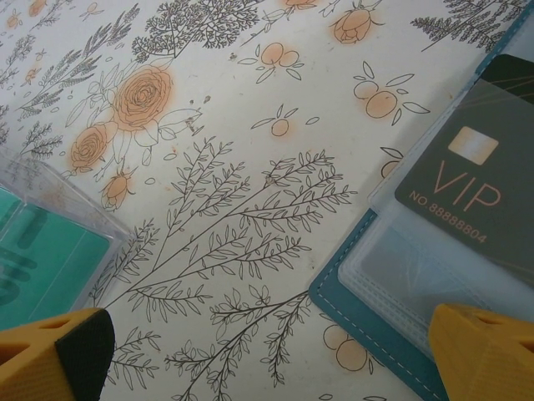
left or right the teal insert at pixel <42, 251> - Left
axial distance tip to the teal insert at pixel <42, 251> - 44 millimetres
